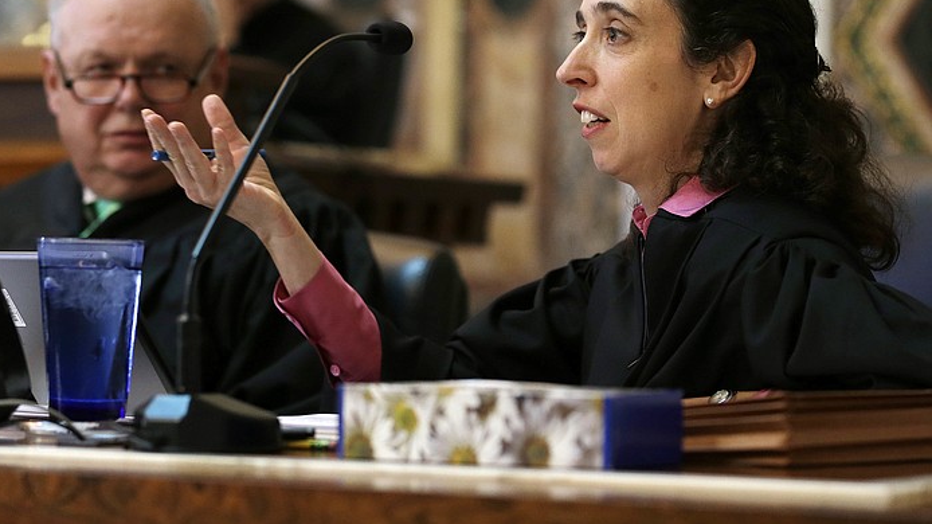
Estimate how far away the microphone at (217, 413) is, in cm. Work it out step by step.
Edges: (340, 33), (200, 452)
Physical size parallel to the image plane ≈ 34.6 cm
Size in pixels = sqrt((340 - 200)^2 + (452 - 33)^2) = 442 px
Focal length ≈ 5730 px
Distance = focal length * physical size / size in pixels = 5730 * 34.6 / 442 = 448.5 cm
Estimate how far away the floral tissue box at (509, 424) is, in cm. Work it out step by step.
Edges: (339, 417), (683, 433)
Physical size parallel to the image plane ≈ 25.7 cm
Size in pixels = sqrt((683 - 339)^2 + (433 - 417)^2) = 344 px
Distance = focal length * physical size / size in pixels = 5730 * 25.7 / 344 = 428.1 cm
